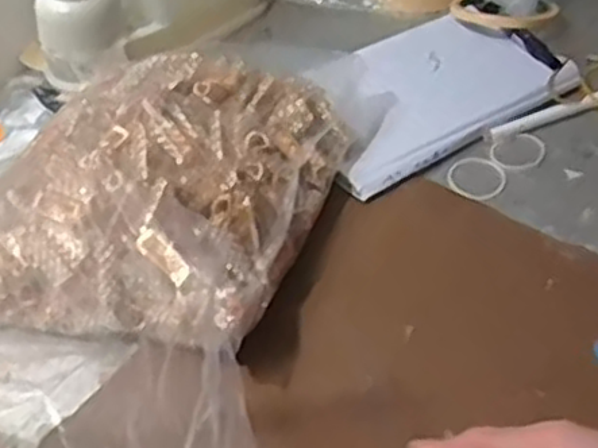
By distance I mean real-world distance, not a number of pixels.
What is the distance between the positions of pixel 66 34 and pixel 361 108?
0.841 feet

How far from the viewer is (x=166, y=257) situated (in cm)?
50.5

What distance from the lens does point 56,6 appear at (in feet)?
2.35

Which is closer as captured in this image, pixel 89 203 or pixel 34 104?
pixel 89 203

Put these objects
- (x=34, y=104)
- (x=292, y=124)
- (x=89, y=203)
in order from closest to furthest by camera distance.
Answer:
1. (x=89, y=203)
2. (x=292, y=124)
3. (x=34, y=104)

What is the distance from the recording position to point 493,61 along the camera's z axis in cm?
70.3

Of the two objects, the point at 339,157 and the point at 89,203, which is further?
the point at 339,157

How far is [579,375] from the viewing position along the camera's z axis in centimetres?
48.2

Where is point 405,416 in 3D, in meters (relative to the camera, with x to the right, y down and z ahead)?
(0.058, 0.103, 0.486)

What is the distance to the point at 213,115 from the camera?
0.57 m

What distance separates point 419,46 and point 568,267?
262 mm

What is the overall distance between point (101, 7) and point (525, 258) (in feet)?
1.32

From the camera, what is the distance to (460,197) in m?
0.60

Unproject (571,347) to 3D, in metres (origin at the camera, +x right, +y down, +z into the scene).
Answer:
(0.154, 0.069, 0.499)

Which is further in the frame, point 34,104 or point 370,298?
point 34,104

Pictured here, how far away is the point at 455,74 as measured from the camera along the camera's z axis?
0.69 metres

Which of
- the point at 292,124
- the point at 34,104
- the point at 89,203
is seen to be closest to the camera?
the point at 89,203

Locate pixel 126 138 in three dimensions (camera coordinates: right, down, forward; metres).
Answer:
(-0.106, -0.053, 0.551)

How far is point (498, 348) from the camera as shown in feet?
1.67

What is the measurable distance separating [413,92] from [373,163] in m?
0.09

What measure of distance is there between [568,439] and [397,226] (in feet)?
0.83

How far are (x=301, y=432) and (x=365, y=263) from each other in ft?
0.40

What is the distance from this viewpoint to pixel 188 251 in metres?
0.51
